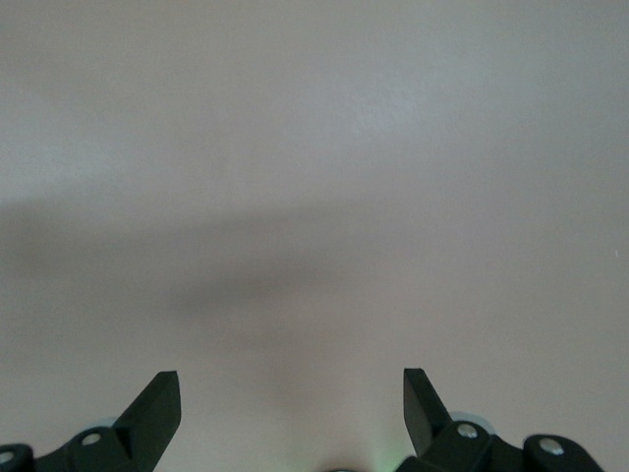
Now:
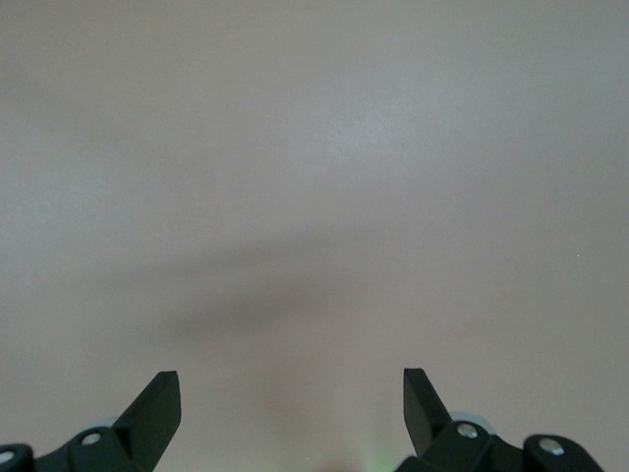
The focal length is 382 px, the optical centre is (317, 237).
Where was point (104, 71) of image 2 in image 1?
[109, 35]
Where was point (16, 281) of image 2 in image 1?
[19, 257]
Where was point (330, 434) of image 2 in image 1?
[338, 426]
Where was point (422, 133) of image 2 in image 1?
[453, 114]
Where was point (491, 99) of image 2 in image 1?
[534, 78]
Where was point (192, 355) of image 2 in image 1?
[198, 340]
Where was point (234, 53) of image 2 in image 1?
[250, 18]
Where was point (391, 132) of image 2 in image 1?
[419, 112]
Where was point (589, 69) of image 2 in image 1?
out of view
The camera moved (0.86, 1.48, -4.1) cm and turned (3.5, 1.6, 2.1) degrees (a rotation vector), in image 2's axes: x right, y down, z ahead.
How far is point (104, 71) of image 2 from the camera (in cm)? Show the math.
Match in image 1: (109, 35)
Lens distortion: small
Corrected for the turn = (109, 35) rotated by (-3.5, -1.6, -2.1) degrees = (95, 69)
Shift in x = 95 - 104 = -9 px, too small to triangulate
Estimated depth ≈ 60.7 cm
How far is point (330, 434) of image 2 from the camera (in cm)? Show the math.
Match in image 1: (338, 426)
Lens distortion: small
Corrected for the turn = (338, 426) rotated by (-3.5, -1.6, -2.1) degrees = (335, 455)
Shift in y = 455 - 434 = 21 px
Pixels from centre = 455 - 237 = 218 px
Depth = (focal length · move down - pixels from centre · move ahead) / shift = (382 · 1.48 - 218 · (-4.1)) / 21 = (565.36 - (-893.8)) / 21 = 1459.16 / 21 = 69.5 cm
